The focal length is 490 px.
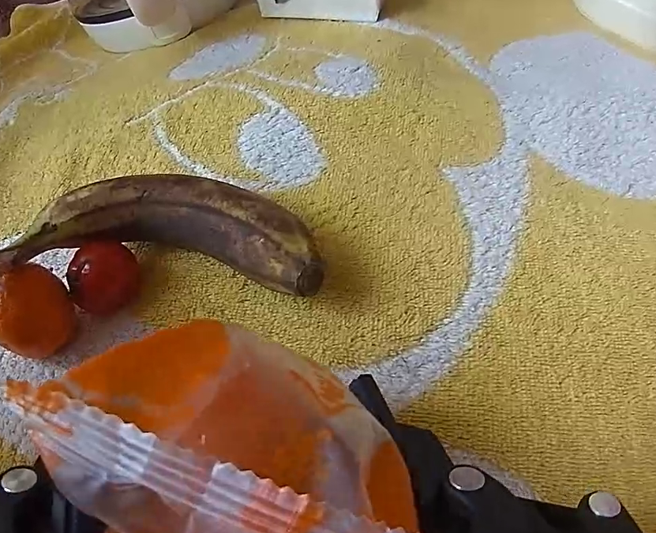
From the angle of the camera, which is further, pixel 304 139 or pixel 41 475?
pixel 304 139

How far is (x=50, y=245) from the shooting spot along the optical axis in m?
0.163

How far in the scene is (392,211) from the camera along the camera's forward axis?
0.640 feet

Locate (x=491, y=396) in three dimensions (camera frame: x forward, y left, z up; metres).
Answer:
(0.143, -0.052, -0.040)

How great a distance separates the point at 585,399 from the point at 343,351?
0.083 meters

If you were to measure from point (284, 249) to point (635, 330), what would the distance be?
129 millimetres

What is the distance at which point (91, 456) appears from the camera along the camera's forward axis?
66mm

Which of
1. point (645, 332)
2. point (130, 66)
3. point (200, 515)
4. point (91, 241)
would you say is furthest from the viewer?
point (130, 66)

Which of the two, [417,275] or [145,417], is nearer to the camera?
[145,417]

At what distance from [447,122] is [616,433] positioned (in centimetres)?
15.6

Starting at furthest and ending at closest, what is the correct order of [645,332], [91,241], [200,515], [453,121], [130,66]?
[130,66]
[453,121]
[91,241]
[645,332]
[200,515]

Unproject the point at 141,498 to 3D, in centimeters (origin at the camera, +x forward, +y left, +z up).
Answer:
(6.5, 2.8, -3.7)

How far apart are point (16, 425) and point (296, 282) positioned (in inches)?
4.67

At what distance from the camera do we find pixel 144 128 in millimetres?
246

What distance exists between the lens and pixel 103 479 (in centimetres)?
6.6

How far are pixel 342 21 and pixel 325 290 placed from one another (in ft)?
0.741

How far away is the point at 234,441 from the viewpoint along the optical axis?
7.1 centimetres

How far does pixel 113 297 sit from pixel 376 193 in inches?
4.49

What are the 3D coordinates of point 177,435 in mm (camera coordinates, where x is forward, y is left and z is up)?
(68, 22, -26)

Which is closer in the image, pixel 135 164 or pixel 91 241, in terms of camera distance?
pixel 91 241

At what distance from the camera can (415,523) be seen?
0.241ft

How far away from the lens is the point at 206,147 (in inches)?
9.21

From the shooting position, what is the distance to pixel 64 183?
231 mm
